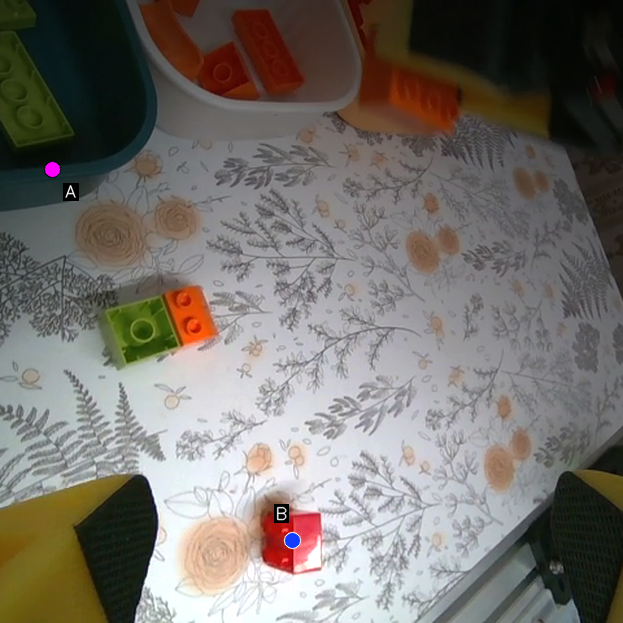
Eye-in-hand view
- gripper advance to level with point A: 0.157m
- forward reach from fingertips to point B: 0.129m
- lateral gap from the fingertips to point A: 0.131m left
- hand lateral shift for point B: 0.031m left
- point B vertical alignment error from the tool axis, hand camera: 0.167m down
